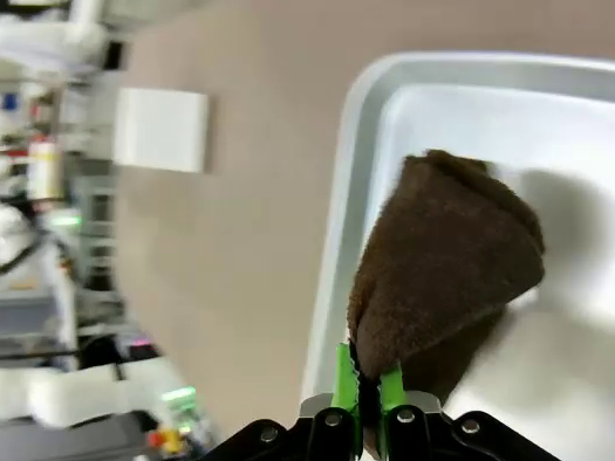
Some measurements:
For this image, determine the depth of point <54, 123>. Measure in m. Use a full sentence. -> Along the camera's viewing axis, point <54, 123> is 1.777 meters out.
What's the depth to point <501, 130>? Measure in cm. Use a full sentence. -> The z-distance from the camera to point <501, 130> is 24.7 centimeters.
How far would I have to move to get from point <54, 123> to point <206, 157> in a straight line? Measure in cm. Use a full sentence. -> The distance separating point <54, 123> and point <206, 157> is roughly 169.6 centimeters.
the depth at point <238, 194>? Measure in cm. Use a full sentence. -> From the viewpoint of this photo, point <238, 194> is 48.8 centimeters away.
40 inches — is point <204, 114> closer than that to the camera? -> yes
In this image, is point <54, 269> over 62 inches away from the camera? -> yes
